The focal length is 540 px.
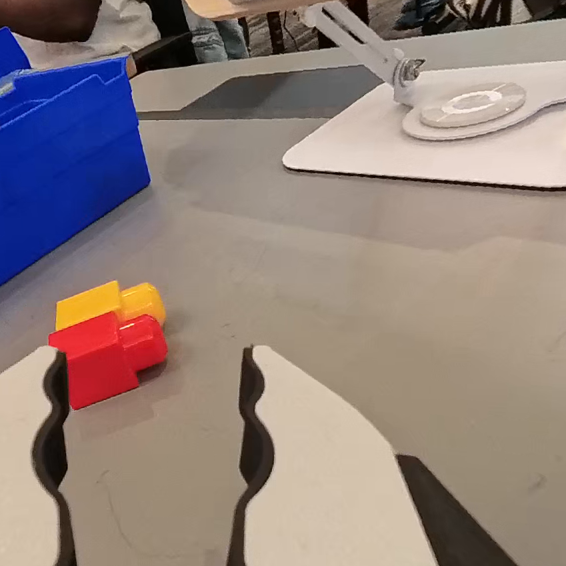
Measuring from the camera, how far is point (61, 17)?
117.9 centimetres

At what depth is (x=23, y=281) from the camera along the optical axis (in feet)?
1.32

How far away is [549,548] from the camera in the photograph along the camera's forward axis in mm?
170

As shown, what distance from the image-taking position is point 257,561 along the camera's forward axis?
0.07 metres

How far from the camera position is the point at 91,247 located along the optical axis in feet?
1.40
